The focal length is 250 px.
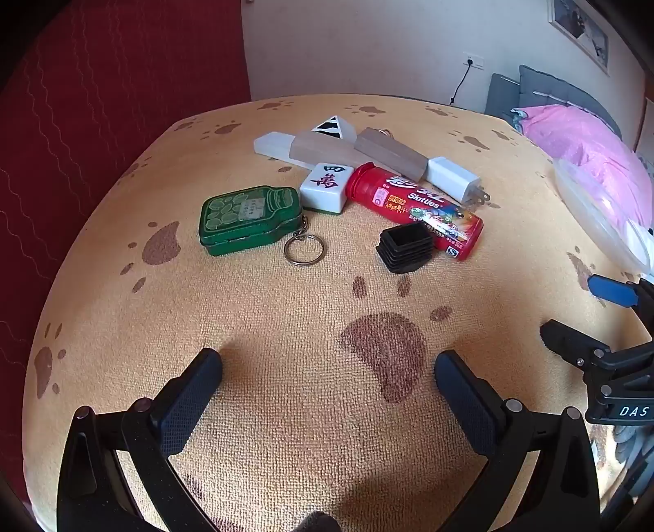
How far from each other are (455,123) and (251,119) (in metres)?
0.33

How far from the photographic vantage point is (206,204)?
0.496 ft

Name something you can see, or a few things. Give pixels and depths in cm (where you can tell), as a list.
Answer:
- yellow paw-print cloth [307, 409]: 9.7 cm
- clear case [273, 144]
- red curtain [102, 102]
- white charger plug [454, 179]: 17.3 cm
- black ribbed cap [406, 249]: 12.4 cm
- mahjong tile [326, 188]: 15.7 cm

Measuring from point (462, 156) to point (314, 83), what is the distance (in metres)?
1.36

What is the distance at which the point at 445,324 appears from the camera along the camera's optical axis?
12.0 centimetres

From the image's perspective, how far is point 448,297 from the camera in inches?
5.12

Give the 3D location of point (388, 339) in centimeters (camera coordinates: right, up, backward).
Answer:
(2.9, -3.0, -11.7)

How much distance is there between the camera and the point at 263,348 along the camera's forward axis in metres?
0.11

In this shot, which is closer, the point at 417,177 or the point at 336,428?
the point at 336,428

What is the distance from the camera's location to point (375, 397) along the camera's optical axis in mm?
100

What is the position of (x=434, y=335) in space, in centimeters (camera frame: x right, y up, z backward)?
(5.4, -2.9, -11.7)

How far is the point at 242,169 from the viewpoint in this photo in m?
0.21

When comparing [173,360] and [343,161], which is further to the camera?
[343,161]

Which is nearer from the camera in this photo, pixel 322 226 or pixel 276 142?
pixel 322 226

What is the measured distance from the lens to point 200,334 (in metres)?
0.12

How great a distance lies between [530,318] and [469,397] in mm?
91

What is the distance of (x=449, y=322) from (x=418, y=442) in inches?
2.50

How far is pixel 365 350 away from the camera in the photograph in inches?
4.46
